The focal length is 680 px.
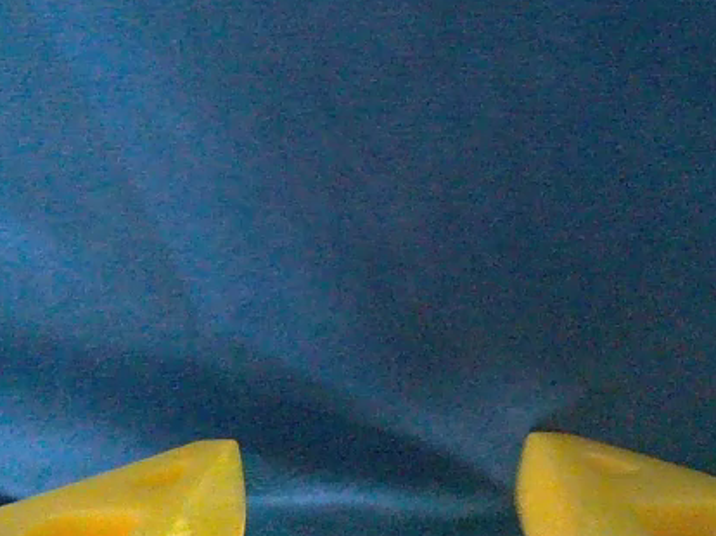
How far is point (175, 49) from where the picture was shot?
0.276 ft

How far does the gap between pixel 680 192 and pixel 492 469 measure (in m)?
0.049

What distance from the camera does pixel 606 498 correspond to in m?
0.073

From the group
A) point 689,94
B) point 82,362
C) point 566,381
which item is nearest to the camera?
point 689,94

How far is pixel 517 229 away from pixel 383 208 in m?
0.017

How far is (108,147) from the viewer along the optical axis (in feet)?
0.321

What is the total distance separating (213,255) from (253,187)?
14mm

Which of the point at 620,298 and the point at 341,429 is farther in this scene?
the point at 341,429

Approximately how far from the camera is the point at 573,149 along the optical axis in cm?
7.4

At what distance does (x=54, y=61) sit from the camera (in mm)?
95

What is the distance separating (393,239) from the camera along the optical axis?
86 mm

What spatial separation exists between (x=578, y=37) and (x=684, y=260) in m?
0.028

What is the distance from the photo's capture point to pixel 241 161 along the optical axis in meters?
0.090

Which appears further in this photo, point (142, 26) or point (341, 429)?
point (341, 429)

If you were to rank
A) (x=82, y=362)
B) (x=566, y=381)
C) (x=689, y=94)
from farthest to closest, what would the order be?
(x=82, y=362), (x=566, y=381), (x=689, y=94)

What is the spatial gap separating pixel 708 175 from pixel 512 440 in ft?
0.149

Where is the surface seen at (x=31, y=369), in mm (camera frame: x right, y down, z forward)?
(-57, 17, 121)

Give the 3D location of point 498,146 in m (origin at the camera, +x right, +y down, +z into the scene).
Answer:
(0.016, -0.014, 0.076)

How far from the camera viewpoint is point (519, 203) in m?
0.079

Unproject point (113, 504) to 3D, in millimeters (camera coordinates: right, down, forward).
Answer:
(-26, 25, 75)

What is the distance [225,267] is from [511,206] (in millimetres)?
43

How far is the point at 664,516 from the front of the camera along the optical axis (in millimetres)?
73

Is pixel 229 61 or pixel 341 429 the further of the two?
pixel 341 429
